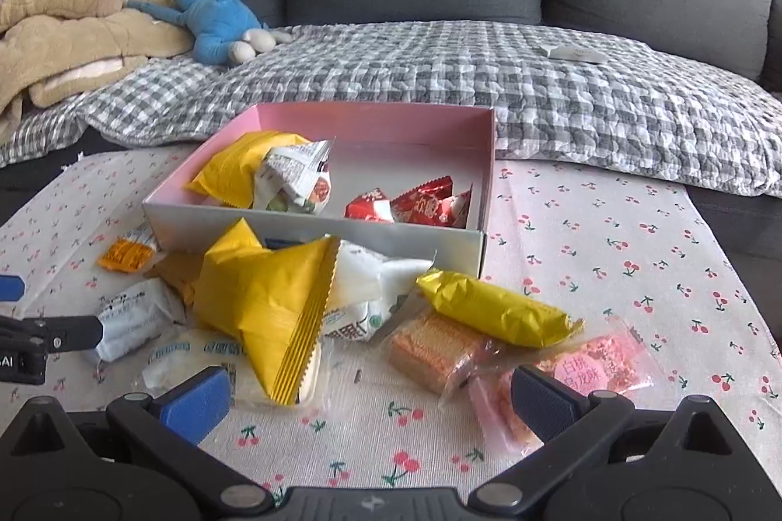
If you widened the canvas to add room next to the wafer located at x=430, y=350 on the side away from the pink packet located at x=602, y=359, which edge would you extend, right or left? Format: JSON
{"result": "left"}

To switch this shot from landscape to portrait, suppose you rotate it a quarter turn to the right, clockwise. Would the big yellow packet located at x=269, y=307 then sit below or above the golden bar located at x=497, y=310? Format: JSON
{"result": "above"}

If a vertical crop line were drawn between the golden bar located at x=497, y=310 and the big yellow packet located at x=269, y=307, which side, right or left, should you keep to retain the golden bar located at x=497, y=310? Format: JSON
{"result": "right"}

